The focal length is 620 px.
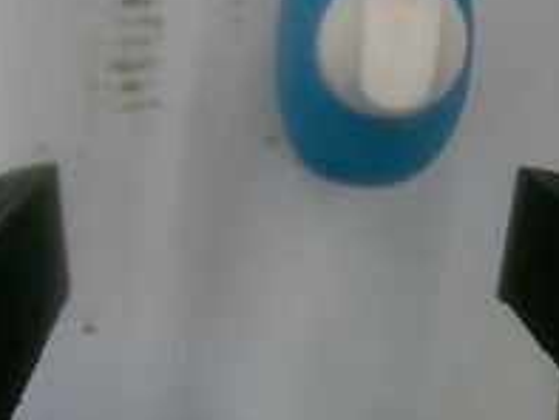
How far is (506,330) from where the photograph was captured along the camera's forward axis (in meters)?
0.343

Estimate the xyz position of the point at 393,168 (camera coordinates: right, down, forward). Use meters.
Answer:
(0.030, -0.011, 0.168)

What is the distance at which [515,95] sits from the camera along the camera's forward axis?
0.328m

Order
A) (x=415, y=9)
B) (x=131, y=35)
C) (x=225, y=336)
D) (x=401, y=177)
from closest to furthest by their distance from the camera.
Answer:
(x=415, y=9) → (x=401, y=177) → (x=131, y=35) → (x=225, y=336)

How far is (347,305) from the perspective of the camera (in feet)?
1.116

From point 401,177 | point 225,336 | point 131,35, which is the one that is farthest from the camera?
point 225,336

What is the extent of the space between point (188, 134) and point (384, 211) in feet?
0.368

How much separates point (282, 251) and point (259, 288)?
0.078 feet

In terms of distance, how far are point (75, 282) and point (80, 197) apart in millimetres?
48

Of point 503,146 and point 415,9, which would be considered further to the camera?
point 503,146

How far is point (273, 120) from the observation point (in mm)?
327

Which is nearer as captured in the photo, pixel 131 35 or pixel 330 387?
pixel 131 35

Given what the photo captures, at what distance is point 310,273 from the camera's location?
0.338m

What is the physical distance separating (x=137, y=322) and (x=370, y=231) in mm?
137

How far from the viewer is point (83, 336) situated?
34.1 cm

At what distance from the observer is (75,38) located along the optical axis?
1.050 ft

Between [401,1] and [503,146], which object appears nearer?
[401,1]

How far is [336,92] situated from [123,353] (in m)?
0.248

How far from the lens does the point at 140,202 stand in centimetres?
33.2

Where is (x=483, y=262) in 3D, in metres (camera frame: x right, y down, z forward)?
(0.107, 0.027, 0.338)

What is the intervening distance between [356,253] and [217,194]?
8.1 centimetres

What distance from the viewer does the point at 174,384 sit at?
34.5 cm

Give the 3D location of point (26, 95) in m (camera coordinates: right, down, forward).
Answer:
(-0.138, -0.063, 0.323)
